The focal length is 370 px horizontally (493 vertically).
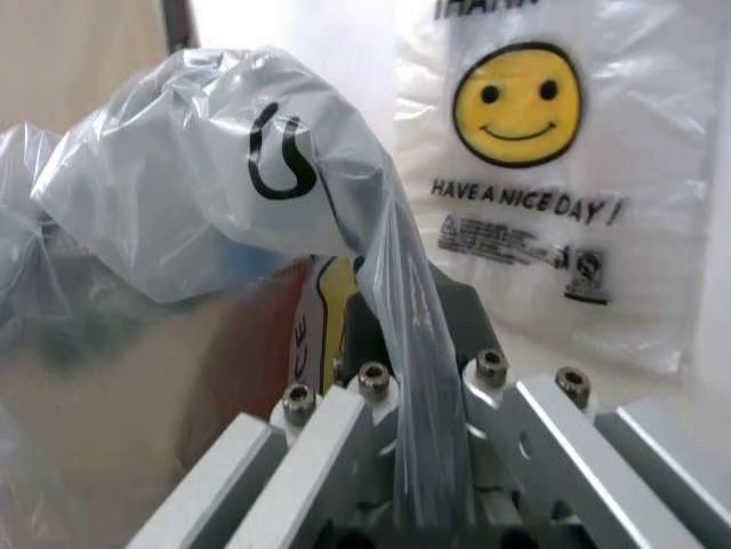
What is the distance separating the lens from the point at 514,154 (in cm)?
37.2

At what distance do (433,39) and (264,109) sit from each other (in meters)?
0.35

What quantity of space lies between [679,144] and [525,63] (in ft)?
0.44

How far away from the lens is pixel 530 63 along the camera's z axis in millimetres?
347

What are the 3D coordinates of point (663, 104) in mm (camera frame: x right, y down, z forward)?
(234, -100, 285)

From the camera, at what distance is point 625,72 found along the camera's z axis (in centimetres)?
29.2

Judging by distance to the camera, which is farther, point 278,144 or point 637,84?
point 637,84

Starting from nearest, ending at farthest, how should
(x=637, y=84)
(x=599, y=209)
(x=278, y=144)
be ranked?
(x=278, y=144) → (x=637, y=84) → (x=599, y=209)

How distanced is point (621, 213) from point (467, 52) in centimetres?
18.6

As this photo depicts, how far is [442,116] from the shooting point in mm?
414

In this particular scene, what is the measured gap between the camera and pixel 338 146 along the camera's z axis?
9.9 centimetres

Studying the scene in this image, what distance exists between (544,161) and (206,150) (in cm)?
33.3

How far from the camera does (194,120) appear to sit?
116 mm

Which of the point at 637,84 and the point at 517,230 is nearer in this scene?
the point at 637,84

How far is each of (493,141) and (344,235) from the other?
12.82 inches

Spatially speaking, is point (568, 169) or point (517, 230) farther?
point (517, 230)

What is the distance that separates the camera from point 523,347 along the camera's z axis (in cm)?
44.2

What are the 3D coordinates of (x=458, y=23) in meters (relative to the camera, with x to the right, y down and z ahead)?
(0.098, -0.194, 0.375)

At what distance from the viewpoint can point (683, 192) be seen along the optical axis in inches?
11.56

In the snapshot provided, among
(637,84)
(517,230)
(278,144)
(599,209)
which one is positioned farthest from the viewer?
(517,230)

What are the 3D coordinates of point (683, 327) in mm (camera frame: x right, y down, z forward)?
(282, 33, 322)

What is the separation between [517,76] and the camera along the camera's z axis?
0.36m

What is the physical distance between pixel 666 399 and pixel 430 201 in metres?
0.28
